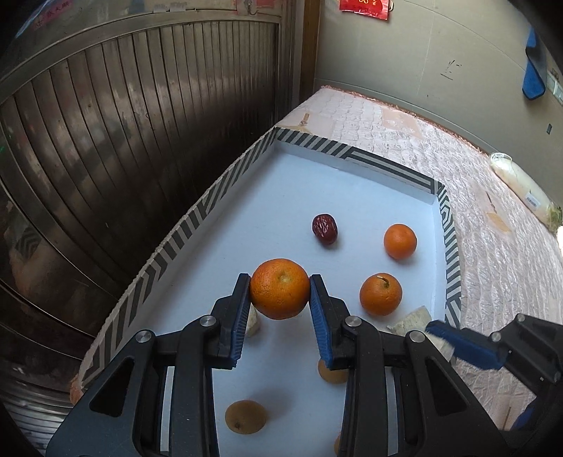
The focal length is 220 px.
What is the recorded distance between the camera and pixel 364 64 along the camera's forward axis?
1.752 ft

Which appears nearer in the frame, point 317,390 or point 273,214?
point 317,390

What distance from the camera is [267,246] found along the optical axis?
0.602ft

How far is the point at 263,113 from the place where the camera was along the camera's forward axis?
20.22 inches

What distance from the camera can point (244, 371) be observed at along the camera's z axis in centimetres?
12.2

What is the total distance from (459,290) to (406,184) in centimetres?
14.6

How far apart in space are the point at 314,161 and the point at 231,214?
0.416ft

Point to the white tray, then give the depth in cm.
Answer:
[352, 158], 23.7 cm

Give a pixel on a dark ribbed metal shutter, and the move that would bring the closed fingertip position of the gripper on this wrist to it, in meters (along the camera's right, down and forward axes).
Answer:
(141, 123), offset (-0.174, -0.170, 0.080)

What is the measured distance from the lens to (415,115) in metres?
0.45

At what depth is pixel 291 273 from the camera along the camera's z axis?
0.11 metres

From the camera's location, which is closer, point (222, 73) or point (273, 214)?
point (273, 214)

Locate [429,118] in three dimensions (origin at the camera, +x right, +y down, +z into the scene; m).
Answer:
(0.541, -0.401, 0.559)

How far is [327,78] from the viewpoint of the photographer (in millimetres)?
627

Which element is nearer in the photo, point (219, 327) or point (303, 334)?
point (219, 327)

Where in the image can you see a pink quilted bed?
(493, 229)

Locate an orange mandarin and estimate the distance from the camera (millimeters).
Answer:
[280, 288], 103 millimeters

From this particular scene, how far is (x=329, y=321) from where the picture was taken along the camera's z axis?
79mm

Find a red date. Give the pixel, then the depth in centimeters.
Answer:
(324, 229), 17.7 centimeters

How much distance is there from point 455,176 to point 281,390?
16.01 inches

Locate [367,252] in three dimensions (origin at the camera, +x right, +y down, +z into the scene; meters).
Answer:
(0.080, 0.020, 0.183)

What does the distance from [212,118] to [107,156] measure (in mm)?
215
